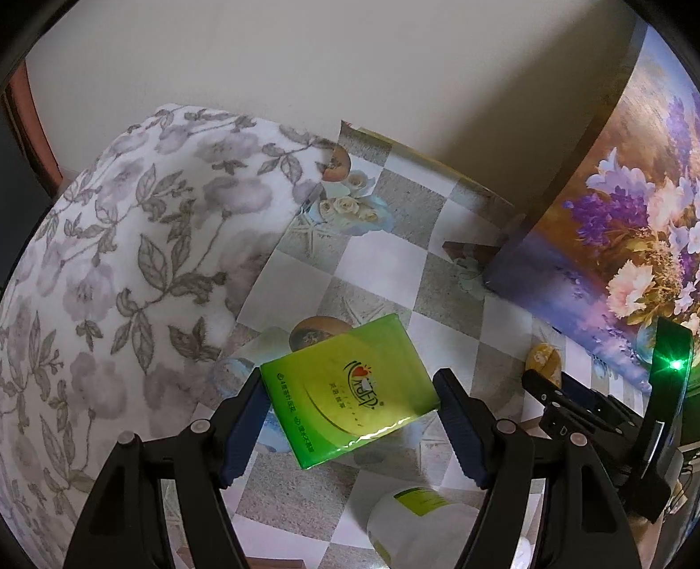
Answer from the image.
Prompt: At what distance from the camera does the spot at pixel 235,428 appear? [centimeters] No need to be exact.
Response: About 7 centimeters from the camera.

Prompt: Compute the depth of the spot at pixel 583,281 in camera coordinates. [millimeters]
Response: 187 millimeters or so.

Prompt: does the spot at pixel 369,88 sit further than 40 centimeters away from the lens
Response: no

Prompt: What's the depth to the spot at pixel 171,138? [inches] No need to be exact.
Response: 9 inches or so.

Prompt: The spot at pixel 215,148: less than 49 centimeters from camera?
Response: yes

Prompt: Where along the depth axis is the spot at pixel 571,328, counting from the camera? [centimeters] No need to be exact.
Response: Around 23 centimeters.

